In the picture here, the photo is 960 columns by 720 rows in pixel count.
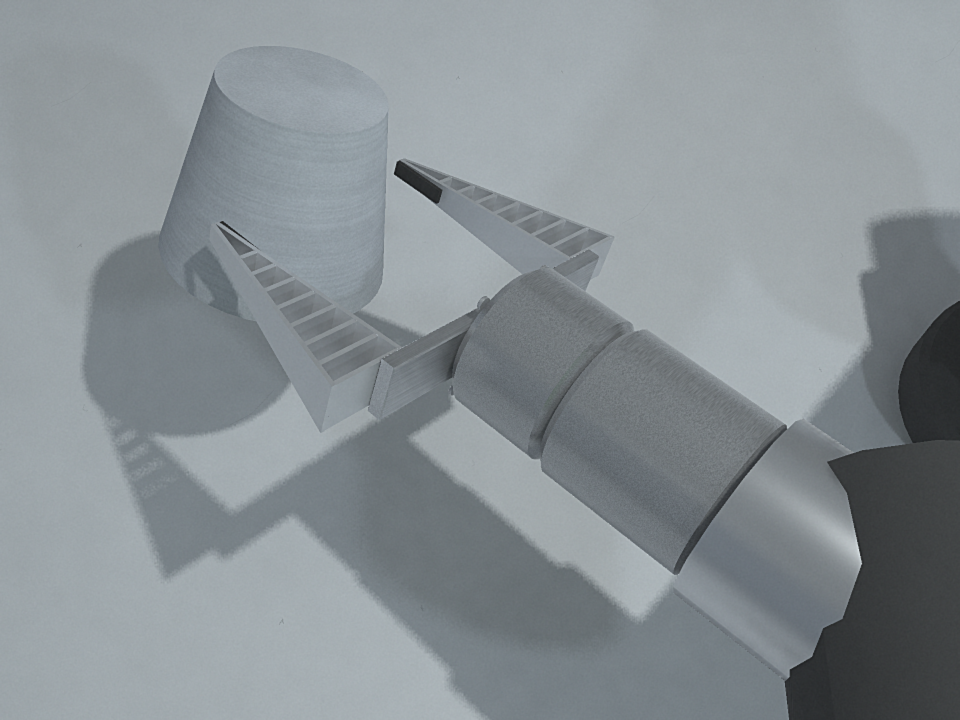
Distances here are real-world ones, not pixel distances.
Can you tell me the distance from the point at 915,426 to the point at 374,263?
0.981 feet

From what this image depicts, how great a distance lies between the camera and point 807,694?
29.3cm

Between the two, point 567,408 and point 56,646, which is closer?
point 567,408

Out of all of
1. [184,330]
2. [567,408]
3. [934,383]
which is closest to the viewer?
[567,408]

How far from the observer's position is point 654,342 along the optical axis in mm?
338

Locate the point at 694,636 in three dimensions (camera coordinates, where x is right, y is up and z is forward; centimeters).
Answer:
(10.1, -13.0, 49.7)

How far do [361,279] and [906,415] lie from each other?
305 millimetres

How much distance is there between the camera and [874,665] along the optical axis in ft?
0.90

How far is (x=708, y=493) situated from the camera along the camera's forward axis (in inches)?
12.12

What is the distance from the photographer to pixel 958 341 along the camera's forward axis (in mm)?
539

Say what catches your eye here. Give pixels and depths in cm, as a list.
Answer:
- cup (284, 176): 37.0 cm

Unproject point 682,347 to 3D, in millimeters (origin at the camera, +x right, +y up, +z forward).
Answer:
(110, 7, 572)

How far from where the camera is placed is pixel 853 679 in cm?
27.8

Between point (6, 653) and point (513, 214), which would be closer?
point (513, 214)

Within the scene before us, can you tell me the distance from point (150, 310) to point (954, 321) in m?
0.42

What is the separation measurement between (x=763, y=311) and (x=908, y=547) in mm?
315

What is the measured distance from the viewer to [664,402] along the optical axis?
12.58 inches

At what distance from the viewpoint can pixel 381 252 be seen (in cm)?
42.5
